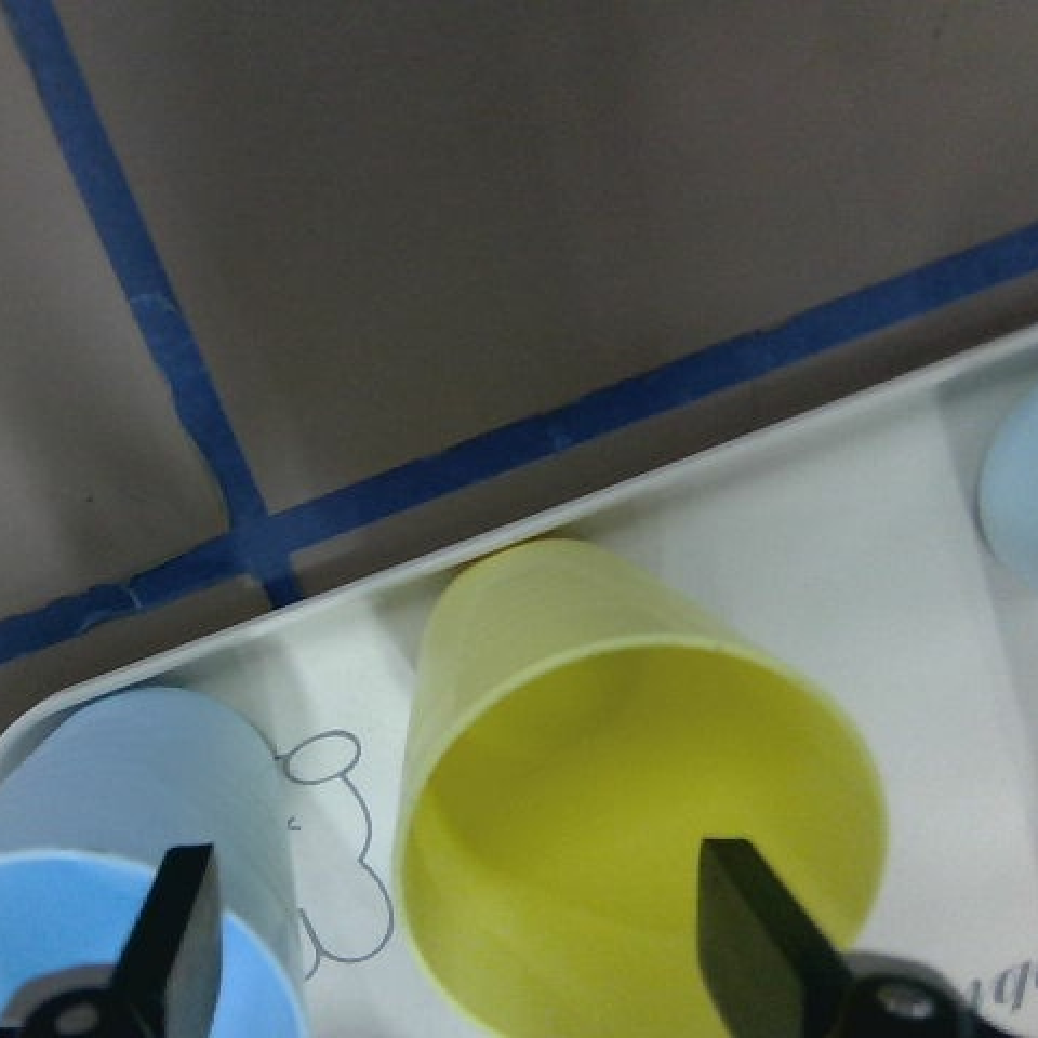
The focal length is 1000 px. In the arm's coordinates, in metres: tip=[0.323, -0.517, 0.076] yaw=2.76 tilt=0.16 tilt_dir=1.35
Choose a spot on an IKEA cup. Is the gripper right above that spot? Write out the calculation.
IKEA cup: at (600, 729)
Spot straight below the gripper: (421, 678)
Offset right in the picture ≈ 0.040 m
Offset up in the picture ≈ -0.008 m
Picture right, in the arm's axes = (cos(yaw), sin(yaw)) = (cos(2.76), sin(2.76)) = (-0.928, 0.372)
Picture up, in the arm's axes = (-sin(yaw), cos(yaw)) = (-0.372, -0.928)
Move = offset right × picture right + offset up × picture up = 0.040 × (-0.928, 0.372) + (-0.008) × (-0.372, -0.928) = (-0.034, 0.022) m
Target = tip + move = (0.323, -0.517) + (-0.034, 0.022) = (0.289, -0.495) m
Length of the move = √((-0.034)² + 0.022²) = 0.040 m
Lined up (within 0.02 m)? 0.040 ≥ 0.02, so no
